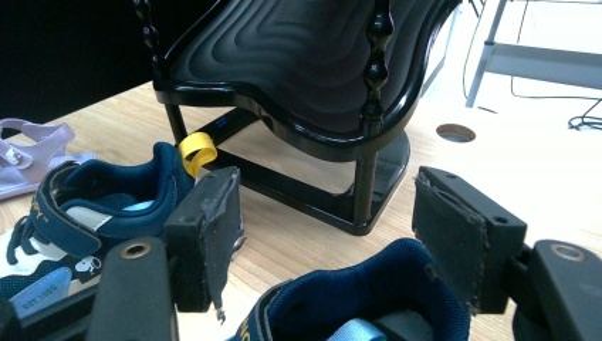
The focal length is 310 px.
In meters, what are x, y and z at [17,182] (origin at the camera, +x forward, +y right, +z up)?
(0.343, -0.316, -0.014)

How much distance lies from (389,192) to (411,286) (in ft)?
0.55

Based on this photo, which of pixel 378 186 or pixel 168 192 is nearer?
pixel 168 192

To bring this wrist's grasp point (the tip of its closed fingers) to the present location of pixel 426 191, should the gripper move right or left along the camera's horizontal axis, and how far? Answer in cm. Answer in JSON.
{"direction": "right", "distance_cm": 3.0}

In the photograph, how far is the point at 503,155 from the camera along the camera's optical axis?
0.37 m

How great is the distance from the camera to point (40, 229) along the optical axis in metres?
0.20

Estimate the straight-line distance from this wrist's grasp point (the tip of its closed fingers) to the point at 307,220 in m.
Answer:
0.19

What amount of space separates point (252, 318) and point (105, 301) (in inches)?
3.65

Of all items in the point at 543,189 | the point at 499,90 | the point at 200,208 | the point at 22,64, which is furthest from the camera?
the point at 499,90

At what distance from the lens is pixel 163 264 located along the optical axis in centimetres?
6.1

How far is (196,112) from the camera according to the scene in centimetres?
49.0

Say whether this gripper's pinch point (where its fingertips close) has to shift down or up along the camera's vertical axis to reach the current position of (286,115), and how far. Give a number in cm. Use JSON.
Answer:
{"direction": "up", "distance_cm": 5.0}

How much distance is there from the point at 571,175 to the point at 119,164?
532mm

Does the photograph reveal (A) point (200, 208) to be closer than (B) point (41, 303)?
Yes

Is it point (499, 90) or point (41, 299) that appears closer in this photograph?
point (41, 299)

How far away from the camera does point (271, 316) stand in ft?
0.44

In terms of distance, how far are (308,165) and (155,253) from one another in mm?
312

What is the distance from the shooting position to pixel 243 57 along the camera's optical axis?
0.32 m

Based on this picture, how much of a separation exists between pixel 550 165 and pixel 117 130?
0.58 metres

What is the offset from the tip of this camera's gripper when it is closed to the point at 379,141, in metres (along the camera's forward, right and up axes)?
(0.114, 0.050, 0.027)

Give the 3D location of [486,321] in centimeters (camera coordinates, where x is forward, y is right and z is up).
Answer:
(22.0, 13.4, -10.9)

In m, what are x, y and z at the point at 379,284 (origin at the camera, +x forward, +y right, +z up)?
(0.166, 0.043, -0.062)

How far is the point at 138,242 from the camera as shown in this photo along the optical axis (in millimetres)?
67

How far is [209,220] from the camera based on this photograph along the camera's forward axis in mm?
73

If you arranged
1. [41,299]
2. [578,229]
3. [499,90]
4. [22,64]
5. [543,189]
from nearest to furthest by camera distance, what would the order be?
[41,299] < [578,229] < [543,189] < [22,64] < [499,90]

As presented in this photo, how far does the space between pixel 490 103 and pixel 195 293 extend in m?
2.11

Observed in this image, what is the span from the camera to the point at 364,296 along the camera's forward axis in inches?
6.73
